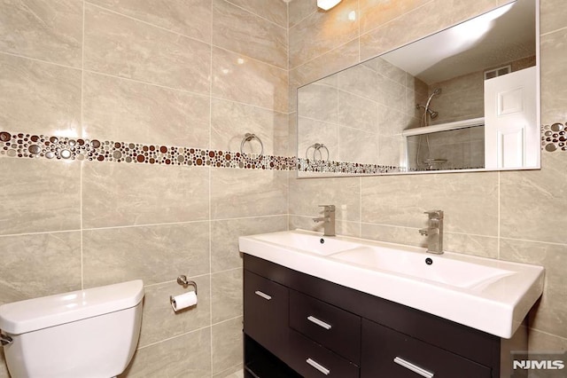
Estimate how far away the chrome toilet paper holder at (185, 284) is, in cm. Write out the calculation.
Opposite edges: (177, 277), (197, 291)
Real size ≈ 13.1 cm
Size in pixels = √((197 - 177)² + (291 - 277)²) = 24 px
Focal length ≈ 280 px
Depth = focal length · real size / size in pixels = 280 · 13.1 / 24 = 152.8 cm
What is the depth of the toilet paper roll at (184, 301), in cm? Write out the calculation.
Opposite edges: (171, 305), (197, 296)
Real size ≈ 14.3 cm
Size in pixels = √((197 - 171)² + (305 - 296)²) = 28 px
Depth = focal length · real size / size in pixels = 280 · 14.3 / 28 = 143.0 cm
